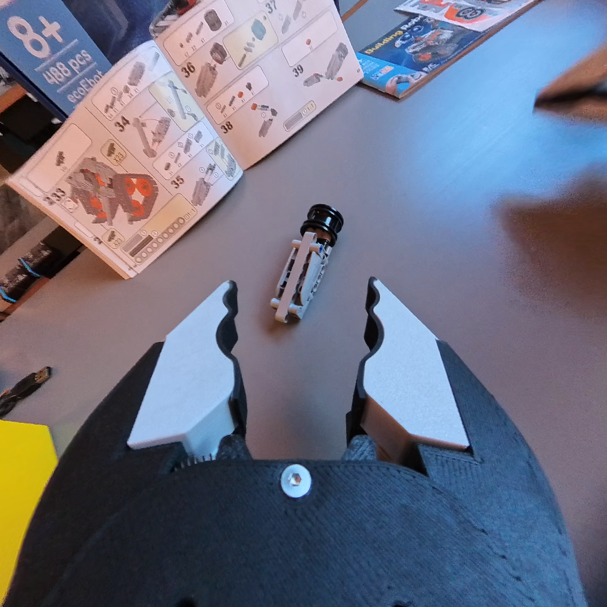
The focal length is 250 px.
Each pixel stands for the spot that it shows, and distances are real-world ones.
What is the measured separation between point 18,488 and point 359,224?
0.304 metres

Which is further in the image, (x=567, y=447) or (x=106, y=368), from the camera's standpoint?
(x=106, y=368)

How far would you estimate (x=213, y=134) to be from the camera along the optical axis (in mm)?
268

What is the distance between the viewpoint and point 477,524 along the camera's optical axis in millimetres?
45

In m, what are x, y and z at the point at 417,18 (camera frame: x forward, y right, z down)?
(0.322, 0.144, -0.360)

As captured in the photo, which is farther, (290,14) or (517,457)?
(290,14)

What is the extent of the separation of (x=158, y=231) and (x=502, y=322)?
1.023ft

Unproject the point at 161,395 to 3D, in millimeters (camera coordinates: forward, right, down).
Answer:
(71, -40, 26)

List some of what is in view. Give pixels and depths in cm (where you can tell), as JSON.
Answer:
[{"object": "open instruction booklet", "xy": [184, 131], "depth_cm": 24.5}, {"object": "brown table", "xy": [410, 197], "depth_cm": 21.1}, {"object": "blue box", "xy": [49, 56], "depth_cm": 20.0}, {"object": "black cable plug", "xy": [33, 381]}]

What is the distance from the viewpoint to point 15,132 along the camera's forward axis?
41.00 inches

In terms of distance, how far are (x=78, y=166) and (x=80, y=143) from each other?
0.020 m

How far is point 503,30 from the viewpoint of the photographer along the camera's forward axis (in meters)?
0.264

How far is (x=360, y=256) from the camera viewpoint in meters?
0.202

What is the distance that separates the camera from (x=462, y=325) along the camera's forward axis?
0.515ft

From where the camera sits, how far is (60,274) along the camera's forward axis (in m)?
0.334

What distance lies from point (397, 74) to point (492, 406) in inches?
14.06

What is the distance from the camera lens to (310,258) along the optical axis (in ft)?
0.607

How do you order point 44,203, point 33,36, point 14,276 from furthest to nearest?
point 14,276 > point 44,203 > point 33,36
